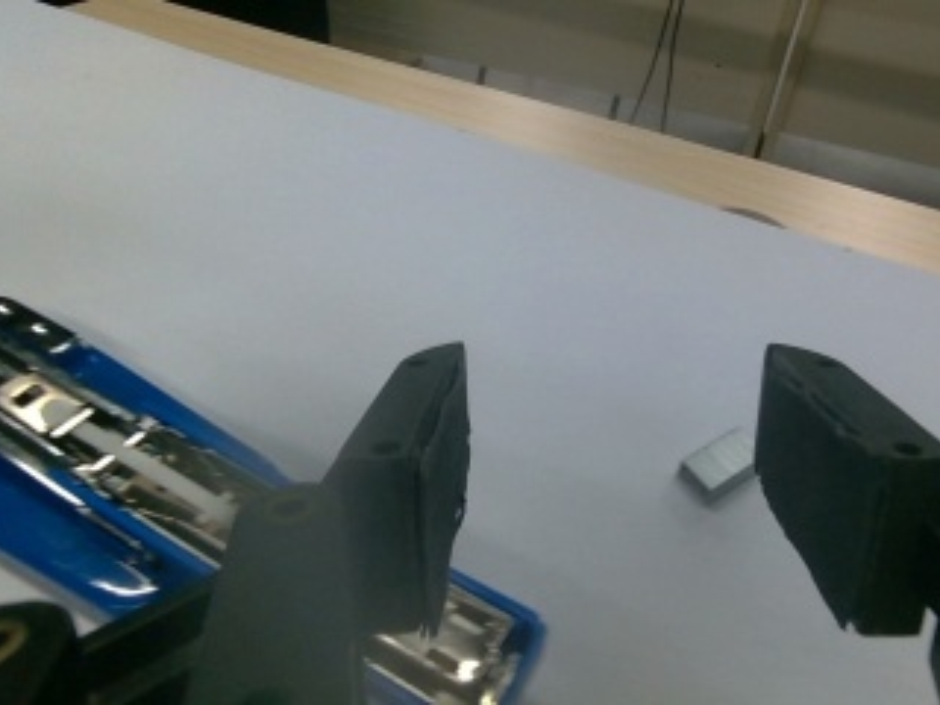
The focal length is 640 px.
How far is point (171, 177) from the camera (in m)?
0.287
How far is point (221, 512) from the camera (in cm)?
13.5
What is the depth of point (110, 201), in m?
0.270
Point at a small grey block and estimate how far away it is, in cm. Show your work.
Position in the image: (718, 468)
Edges: (709, 445), (736, 487)
Span in the image = √((736 − 709)² + (487 − 445)²) = 50 px
True span ≈ 1.4 cm
Distance = focal length × true span / span in the image = 640 × 1.4 / 50 = 17.9 cm
